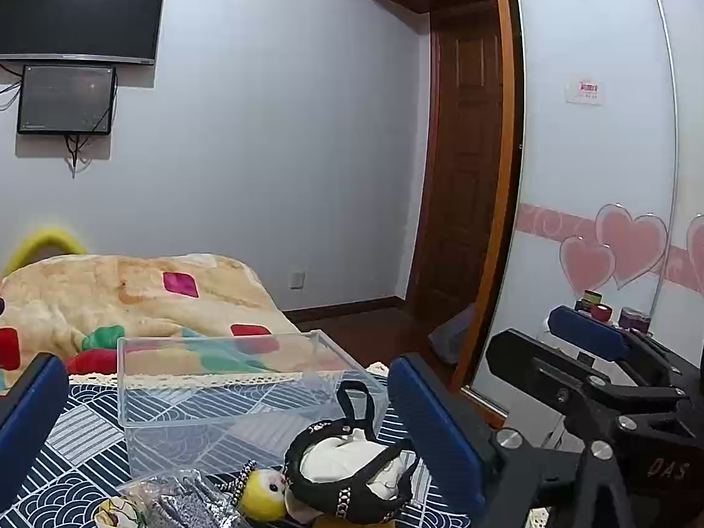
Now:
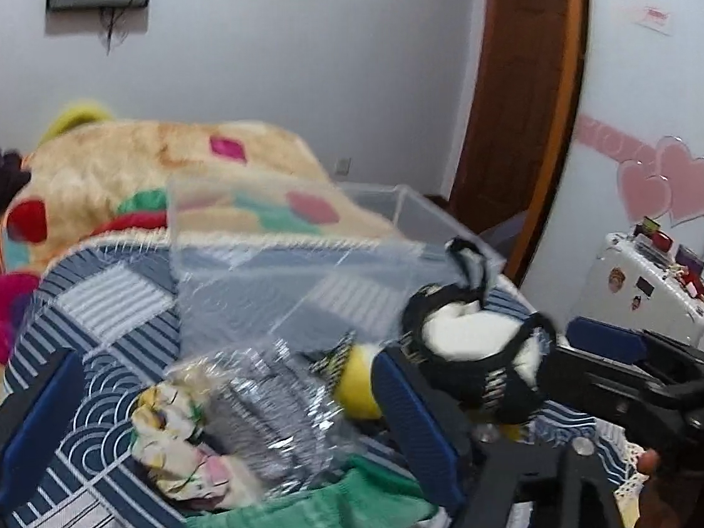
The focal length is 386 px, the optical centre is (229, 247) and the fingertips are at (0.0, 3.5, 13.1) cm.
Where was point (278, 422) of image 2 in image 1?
[192, 523]
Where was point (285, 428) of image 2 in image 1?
[197, 526]
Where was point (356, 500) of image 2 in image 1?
out of view
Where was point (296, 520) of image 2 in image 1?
out of view
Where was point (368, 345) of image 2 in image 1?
[265, 469]
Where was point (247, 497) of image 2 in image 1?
out of view
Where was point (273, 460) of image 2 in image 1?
out of view
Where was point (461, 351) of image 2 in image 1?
[323, 476]
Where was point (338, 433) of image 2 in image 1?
out of view
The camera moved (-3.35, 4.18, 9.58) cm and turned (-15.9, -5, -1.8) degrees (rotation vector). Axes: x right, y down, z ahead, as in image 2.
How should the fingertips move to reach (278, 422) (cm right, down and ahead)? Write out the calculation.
Match in image 1: (192, 523)
Lens distortion: too large to triangulate
Depth by eye: about 17.4 cm
Right of the camera: about 2.4 cm
Down from the camera: about 8.6 cm
Offset = (right, down, depth) - fingertips = (2.4, 8.6, 17.4) - (0.0, 3.5, 13.1) = (2.4, 5.1, 4.3) cm
Between the fingers? no
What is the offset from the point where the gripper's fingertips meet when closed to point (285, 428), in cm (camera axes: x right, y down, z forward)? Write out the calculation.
Match in image 1: (197, 526)
Lens distortion: too large to triangulate
Depth by eye: about 17.2 cm
Right of the camera: about 2.7 cm
Down from the camera: about 8.8 cm
Offset = (right, down, depth) - fingertips = (2.7, 8.8, 17.2) - (0.0, 3.5, 13.1) = (2.7, 5.3, 4.1) cm
Between the fingers? no
